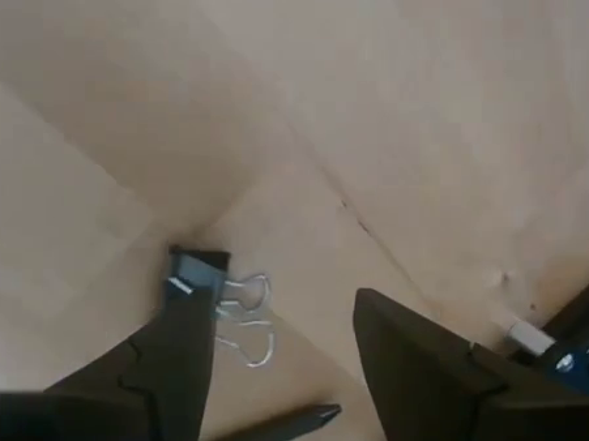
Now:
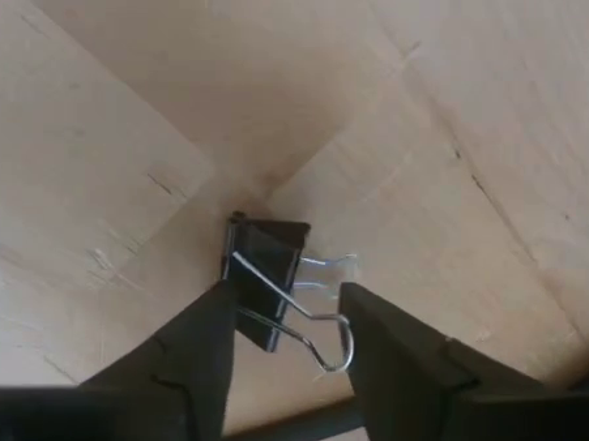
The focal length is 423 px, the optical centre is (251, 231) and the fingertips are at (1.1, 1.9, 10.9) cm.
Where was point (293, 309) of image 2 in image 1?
[224, 319]
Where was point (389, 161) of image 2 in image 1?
[292, 208]
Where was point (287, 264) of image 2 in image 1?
[215, 284]
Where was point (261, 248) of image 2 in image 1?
[194, 272]
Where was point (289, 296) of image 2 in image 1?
[219, 309]
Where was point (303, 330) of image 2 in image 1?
[231, 336]
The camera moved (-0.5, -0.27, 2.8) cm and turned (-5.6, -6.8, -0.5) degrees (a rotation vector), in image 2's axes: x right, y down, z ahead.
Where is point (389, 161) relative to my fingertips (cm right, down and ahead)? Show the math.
Match in image 1: (292, 208)
Lens distortion: small
Corrected for the turn = (292, 208) rotated by (5.6, 6.8, 0.5) degrees = (345, 166)
Parallax in x = 345 - 389 = -44 px
Pixels from centre = 345 - 251 = 94 px
Depth = (focal length * move right - pixels from centre * move ahead) / parallax = (423 * (-0.5) - 94 * 2.8) / (-44) = (-211.5 - 263.2) / (-44) = -474.7 / (-44) = 10.8 cm
Right of the camera = (x - centre x) * depth / focal length = (389 - 251) * 10.8 / 423 = 3.5 cm
Down from the camera = (y - centre y) * depth / focal length = (161 - 231) * 10.8 / 423 = -1.8 cm
Offset = (right, down, depth) - fingertips = (3.5, -1.8, 10.8) - (1.1, 1.9, 10.9) = (2.4, -3.7, -0.1) cm
Between the fingers? no
